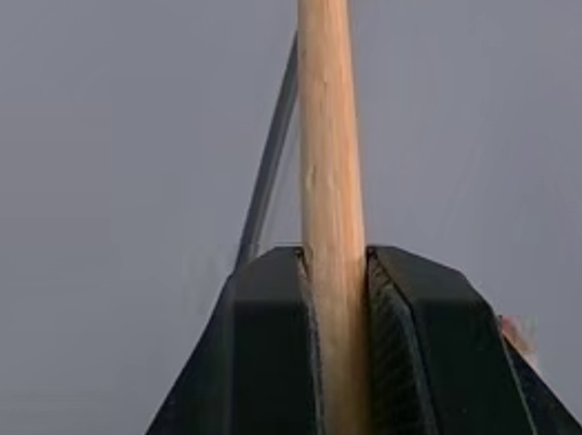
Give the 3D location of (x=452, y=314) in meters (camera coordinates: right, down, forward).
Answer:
(0.013, 0.008, 0.075)

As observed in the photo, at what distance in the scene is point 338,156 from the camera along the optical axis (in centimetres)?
9.6

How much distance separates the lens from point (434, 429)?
2.60 inches

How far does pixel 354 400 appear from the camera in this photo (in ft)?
0.272

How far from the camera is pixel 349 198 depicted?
0.094 m

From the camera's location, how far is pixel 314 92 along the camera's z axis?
101 millimetres

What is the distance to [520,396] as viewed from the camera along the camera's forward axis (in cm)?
6.9

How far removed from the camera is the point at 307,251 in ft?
0.303

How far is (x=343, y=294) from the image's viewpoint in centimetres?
8.9

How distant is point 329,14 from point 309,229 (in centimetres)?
2.8

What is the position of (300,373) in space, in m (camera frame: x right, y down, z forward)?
(0.001, 0.012, 0.068)

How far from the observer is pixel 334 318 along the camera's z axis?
87 millimetres

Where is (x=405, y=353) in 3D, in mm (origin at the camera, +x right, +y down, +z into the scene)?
(9, 11, 73)
